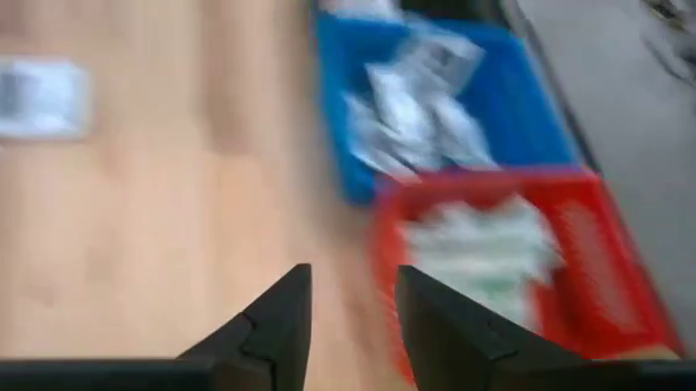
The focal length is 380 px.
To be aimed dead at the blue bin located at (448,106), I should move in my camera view up.
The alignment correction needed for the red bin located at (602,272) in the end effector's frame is 16 centimetres to the right and 6 centimetres down.
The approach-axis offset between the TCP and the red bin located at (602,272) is 11 centimetres.
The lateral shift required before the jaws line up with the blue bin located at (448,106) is 8 centimetres to the right.
